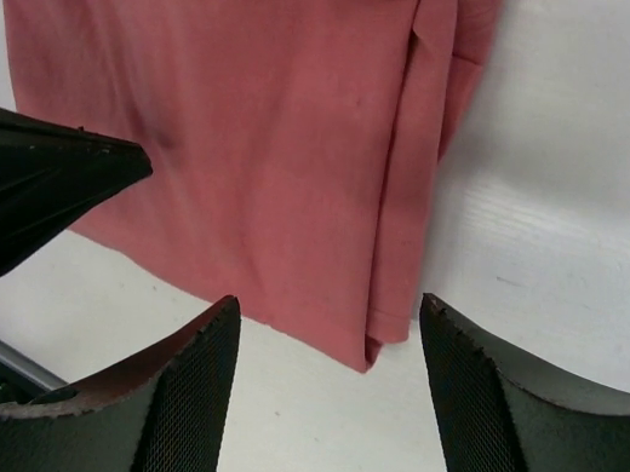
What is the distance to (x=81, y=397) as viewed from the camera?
0.07 meters

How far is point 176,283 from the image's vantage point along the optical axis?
289 millimetres

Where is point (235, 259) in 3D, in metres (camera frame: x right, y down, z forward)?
(-0.043, 0.013, 0.262)

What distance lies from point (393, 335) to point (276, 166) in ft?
0.32

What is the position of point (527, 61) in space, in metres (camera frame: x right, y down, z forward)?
(0.078, -0.065, 0.171)

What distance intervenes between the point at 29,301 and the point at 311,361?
1.015 feet

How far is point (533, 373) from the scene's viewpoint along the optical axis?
0.08 m

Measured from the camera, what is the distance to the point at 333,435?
1.014 ft

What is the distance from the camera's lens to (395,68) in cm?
16.9

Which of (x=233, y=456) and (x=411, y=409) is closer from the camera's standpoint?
(x=411, y=409)

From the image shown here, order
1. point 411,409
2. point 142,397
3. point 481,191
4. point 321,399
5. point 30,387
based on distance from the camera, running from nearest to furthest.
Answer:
point 142,397 → point 481,191 → point 411,409 → point 321,399 → point 30,387

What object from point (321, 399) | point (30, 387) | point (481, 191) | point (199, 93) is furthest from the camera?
point (30, 387)

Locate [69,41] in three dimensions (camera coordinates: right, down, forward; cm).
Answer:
(-12.8, -10.2, 25.3)

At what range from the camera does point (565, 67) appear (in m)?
0.17

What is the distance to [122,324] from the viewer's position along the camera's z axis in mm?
383

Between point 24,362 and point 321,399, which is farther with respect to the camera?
point 24,362

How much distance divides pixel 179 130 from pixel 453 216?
0.14m

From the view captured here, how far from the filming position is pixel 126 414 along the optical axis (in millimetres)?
68

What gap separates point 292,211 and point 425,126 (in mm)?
79

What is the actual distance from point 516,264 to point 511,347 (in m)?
0.12

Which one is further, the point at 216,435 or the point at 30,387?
the point at 30,387

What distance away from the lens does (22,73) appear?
26.5 cm

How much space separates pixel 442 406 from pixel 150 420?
0.243ft
